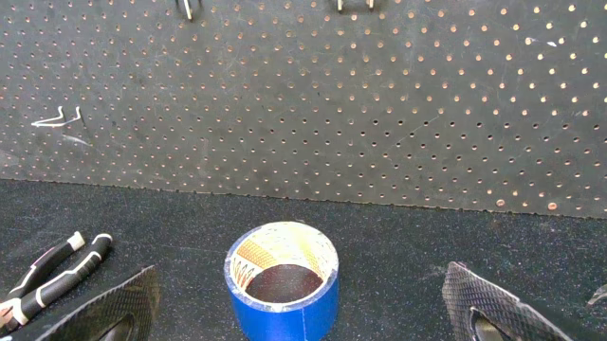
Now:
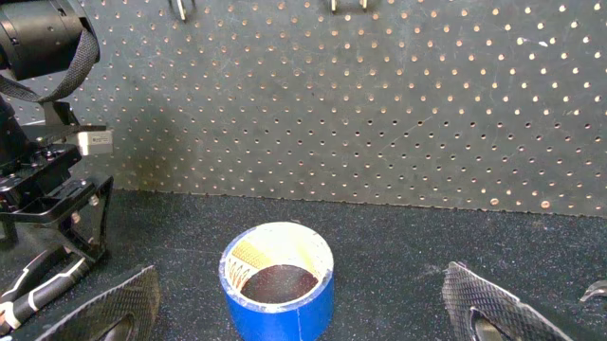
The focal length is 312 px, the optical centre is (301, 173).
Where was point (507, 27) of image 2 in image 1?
[515, 27]
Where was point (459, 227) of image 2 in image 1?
[465, 228]
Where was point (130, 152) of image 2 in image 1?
[136, 151]
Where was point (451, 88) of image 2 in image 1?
[458, 88]
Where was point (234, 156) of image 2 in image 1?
[239, 156]
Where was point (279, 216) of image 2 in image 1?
[283, 215]
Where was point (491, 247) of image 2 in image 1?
[497, 249]
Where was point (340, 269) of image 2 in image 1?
[344, 269]
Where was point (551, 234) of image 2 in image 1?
[558, 236]
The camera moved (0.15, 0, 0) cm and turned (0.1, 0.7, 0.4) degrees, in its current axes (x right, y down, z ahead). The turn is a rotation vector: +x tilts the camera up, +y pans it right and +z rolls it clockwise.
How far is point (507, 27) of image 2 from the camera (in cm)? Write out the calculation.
Match in image 1: (515, 27)
Lens distortion: small
Without the rotation = (515, 27) rotated by (-0.1, -0.7, -0.4) degrees = (508, 27)
Disparity in x = 508 - 507 = 1 px, too small to triangulate
Depth ≈ 26.9 cm
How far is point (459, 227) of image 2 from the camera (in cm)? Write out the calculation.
Match in image 1: (465, 228)
Lens distortion: small
Without the rotation = (465, 228) rotated by (-0.1, -0.7, -0.4) degrees = (461, 227)
Disparity in x = 461 - 459 = 2 px, too small to triangulate
Depth ≈ 33.3 cm
